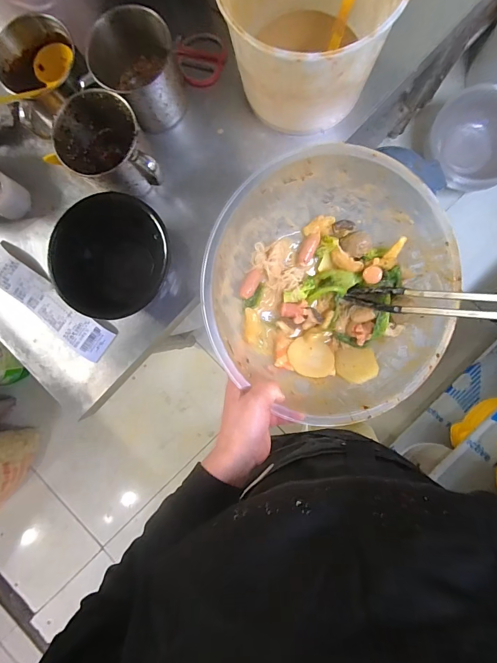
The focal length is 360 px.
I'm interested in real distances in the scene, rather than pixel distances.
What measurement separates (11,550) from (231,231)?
1.68 metres

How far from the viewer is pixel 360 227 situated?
470 mm

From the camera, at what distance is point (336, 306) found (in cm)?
48.4

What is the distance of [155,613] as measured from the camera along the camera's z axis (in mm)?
216

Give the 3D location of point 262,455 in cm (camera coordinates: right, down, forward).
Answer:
(1.5, 13.0, 37.8)

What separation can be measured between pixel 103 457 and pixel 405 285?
1.30m

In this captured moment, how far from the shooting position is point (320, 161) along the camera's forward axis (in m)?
0.39

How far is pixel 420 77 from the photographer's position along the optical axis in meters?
1.01

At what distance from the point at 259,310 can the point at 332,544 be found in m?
0.30

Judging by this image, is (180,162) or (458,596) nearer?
(458,596)

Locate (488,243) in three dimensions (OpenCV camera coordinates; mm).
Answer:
(876, -322, 1310)

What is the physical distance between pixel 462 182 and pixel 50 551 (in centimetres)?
205.3

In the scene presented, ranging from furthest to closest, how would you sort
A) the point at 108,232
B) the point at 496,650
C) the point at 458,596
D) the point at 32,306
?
the point at 32,306
the point at 108,232
the point at 458,596
the point at 496,650

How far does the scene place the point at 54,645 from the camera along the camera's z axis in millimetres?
282

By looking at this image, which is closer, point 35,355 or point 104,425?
point 35,355

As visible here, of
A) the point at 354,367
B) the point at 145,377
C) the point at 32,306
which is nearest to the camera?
the point at 354,367

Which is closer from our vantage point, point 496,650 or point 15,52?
point 496,650

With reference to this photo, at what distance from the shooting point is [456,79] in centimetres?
128.5

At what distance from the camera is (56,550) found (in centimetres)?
139.8

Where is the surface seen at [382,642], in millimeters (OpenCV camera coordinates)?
(68, 157, 183)

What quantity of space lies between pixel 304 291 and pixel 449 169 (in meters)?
1.11

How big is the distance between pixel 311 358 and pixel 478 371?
2.996 ft

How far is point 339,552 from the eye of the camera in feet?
0.77
